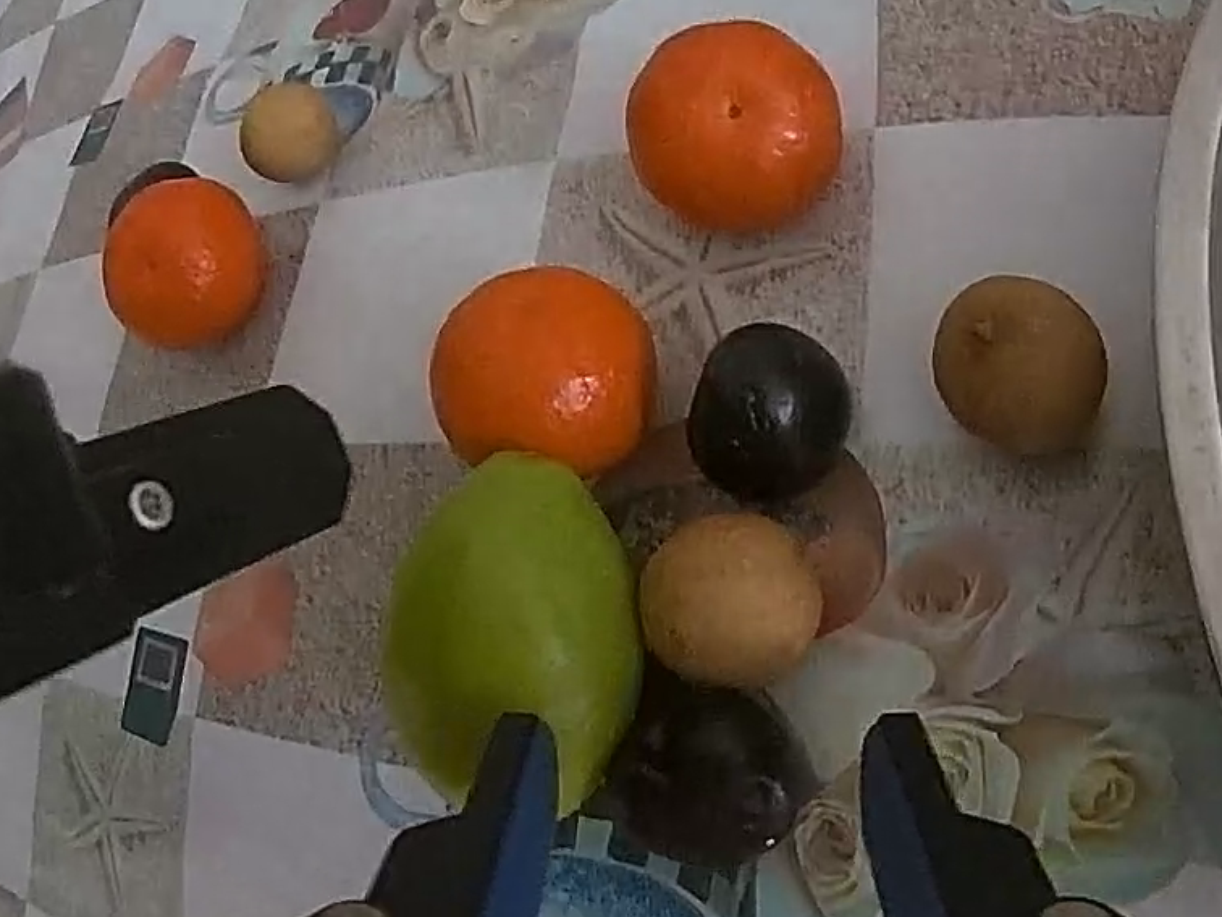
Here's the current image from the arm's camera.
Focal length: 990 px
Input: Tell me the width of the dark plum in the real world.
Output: 2.6 centimetres
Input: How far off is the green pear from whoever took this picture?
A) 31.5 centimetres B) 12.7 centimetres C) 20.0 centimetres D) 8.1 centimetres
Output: B) 12.7 centimetres
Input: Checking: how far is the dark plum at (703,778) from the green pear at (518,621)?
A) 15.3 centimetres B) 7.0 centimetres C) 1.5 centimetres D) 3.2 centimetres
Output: D) 3.2 centimetres
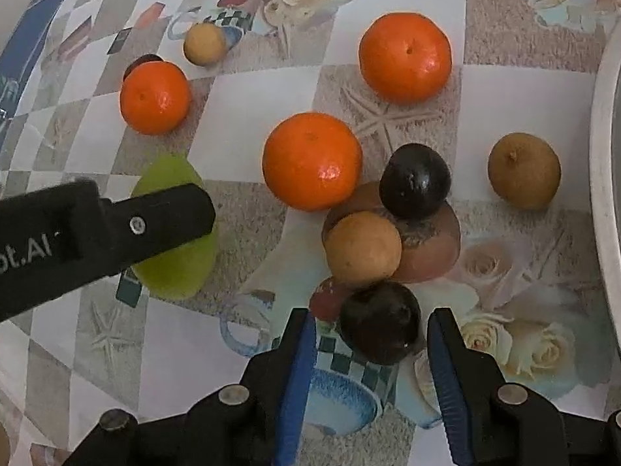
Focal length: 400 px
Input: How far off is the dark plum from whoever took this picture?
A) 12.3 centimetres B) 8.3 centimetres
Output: A) 12.3 centimetres
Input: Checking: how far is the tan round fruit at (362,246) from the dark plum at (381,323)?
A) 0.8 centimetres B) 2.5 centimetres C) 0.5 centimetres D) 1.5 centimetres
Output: B) 2.5 centimetres
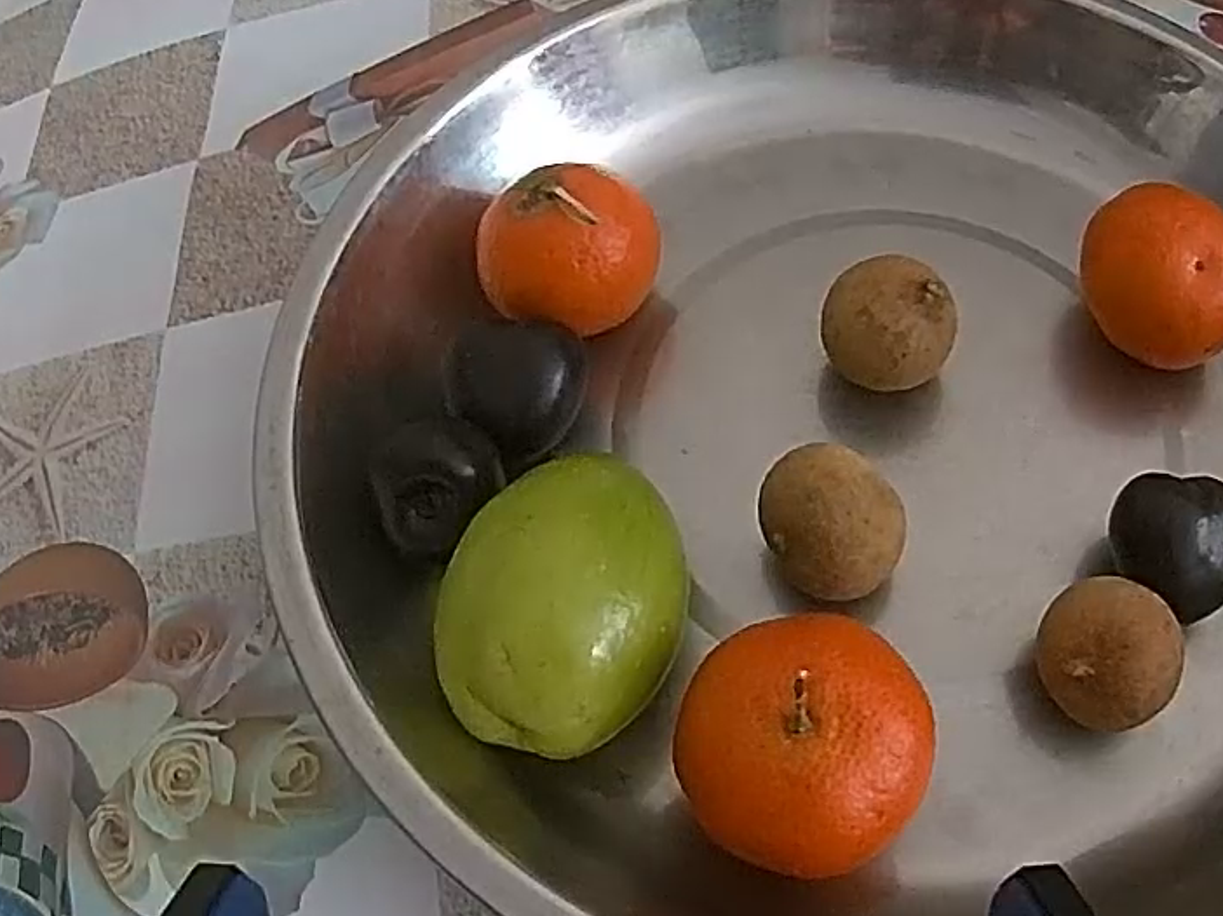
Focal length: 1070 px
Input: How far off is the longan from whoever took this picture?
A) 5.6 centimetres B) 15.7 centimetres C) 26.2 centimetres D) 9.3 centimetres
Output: B) 15.7 centimetres
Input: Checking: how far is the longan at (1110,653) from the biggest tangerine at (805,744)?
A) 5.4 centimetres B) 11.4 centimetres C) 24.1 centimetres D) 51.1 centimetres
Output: A) 5.4 centimetres
